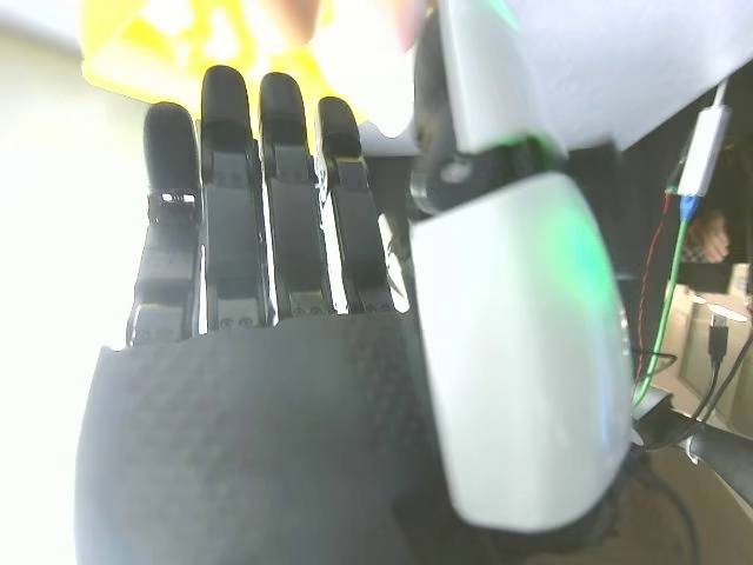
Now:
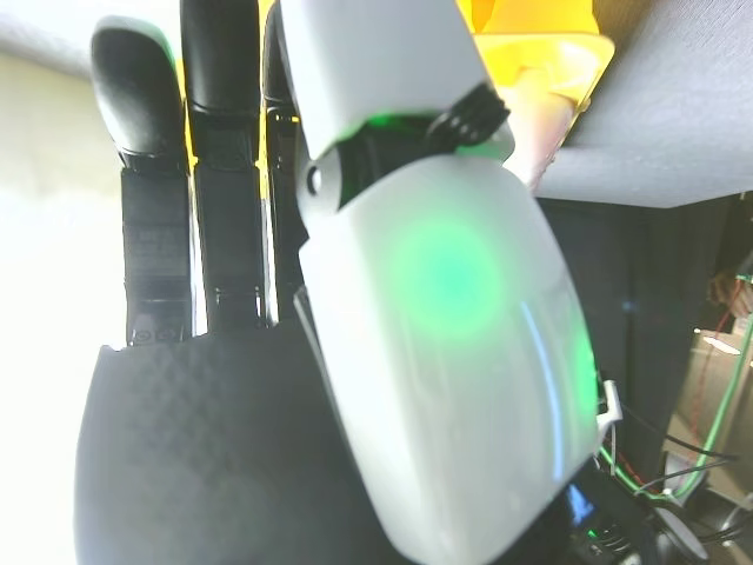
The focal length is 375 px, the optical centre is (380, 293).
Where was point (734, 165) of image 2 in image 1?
[639, 77]
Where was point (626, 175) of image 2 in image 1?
[555, 107]
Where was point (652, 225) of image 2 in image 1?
[614, 175]
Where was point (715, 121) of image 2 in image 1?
[588, 21]
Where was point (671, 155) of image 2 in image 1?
[578, 73]
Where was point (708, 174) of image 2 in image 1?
[625, 94]
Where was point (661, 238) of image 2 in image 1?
[624, 187]
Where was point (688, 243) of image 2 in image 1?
[651, 189]
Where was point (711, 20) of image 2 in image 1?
out of view
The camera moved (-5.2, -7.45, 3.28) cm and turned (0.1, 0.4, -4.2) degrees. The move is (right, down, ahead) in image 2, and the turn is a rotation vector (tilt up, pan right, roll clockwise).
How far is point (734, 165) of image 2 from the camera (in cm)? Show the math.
Match in image 1: (639, 77)
Lens distortion: too large to triangulate
Depth ≈ 31.2 cm
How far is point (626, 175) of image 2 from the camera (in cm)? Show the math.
Match in image 1: (555, 107)
Lens distortion: too large to triangulate
Depth ≈ 40.5 cm
